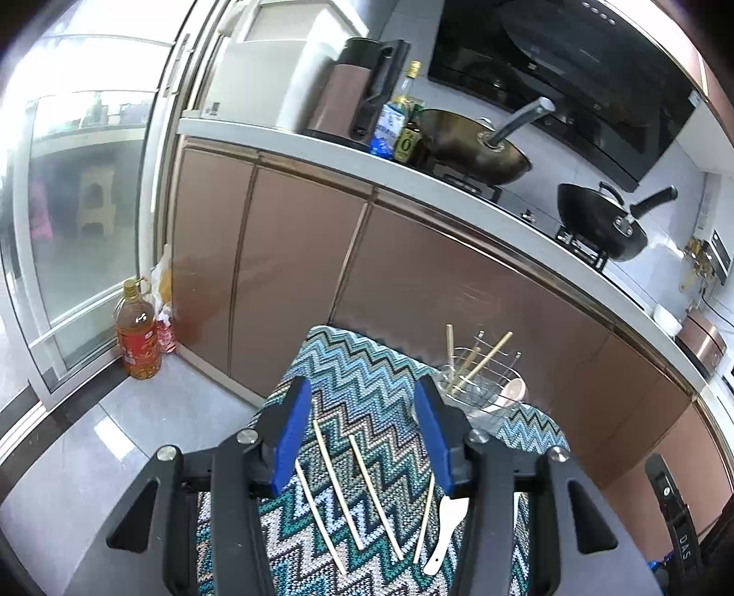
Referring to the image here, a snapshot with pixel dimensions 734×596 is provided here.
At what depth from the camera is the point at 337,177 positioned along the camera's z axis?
0.470 meters

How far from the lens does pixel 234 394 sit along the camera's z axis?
85.8cm

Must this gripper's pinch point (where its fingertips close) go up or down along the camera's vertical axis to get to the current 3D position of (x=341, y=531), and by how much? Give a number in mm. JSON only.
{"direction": "down", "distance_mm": 221}

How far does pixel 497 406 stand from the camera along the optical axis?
373 mm

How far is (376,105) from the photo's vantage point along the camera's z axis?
433 millimetres

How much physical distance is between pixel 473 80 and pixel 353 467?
3.677ft

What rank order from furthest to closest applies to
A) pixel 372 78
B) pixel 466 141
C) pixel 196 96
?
pixel 196 96 > pixel 466 141 > pixel 372 78

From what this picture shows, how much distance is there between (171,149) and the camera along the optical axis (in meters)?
0.651

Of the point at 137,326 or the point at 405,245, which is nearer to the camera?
the point at 405,245

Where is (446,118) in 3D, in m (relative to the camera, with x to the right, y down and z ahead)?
(0.187, -0.431, 0.513)

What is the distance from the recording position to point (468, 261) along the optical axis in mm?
467

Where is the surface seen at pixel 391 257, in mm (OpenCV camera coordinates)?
(51, -93, 508)

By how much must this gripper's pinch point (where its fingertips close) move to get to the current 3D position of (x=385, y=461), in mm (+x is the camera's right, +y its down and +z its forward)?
(31, 180, 223)

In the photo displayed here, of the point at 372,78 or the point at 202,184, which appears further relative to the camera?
the point at 202,184

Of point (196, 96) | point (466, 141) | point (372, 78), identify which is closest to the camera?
point (372, 78)

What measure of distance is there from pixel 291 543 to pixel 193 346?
780mm

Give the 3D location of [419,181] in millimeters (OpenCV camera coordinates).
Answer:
(94, -212, 430)

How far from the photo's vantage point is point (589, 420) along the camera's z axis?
1.699 ft

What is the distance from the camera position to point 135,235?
26.41 inches

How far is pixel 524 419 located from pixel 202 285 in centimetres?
85.7

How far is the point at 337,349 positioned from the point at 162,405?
0.669 metres

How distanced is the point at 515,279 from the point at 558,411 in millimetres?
375

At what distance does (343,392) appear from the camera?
438 millimetres

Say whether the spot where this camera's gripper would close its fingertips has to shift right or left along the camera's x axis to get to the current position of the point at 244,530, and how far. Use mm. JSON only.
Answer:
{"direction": "left", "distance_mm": 26}

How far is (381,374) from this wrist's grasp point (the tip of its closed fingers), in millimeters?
387

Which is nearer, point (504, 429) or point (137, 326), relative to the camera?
point (504, 429)

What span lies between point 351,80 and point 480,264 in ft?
1.445
